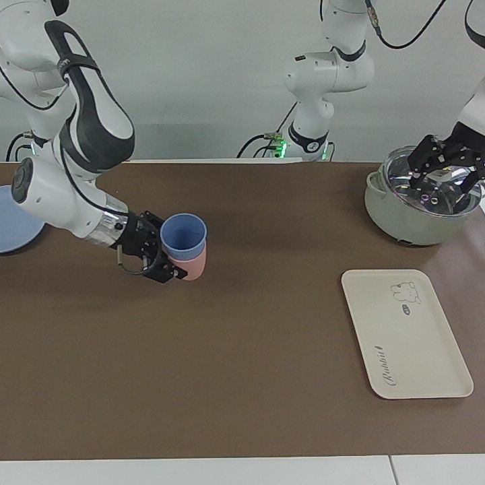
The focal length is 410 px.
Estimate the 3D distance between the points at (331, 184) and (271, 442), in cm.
73.0
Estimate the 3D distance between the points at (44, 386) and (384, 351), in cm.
73.4
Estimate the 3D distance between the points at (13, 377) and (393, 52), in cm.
178.4
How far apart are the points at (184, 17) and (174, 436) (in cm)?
139.0
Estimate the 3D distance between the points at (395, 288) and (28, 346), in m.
0.861
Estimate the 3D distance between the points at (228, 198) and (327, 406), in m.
0.586
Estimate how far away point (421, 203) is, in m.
0.988
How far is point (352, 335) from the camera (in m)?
0.926
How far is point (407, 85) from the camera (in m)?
1.792
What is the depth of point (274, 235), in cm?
109.8
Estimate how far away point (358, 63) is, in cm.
109.1
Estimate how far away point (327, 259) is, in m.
1.048
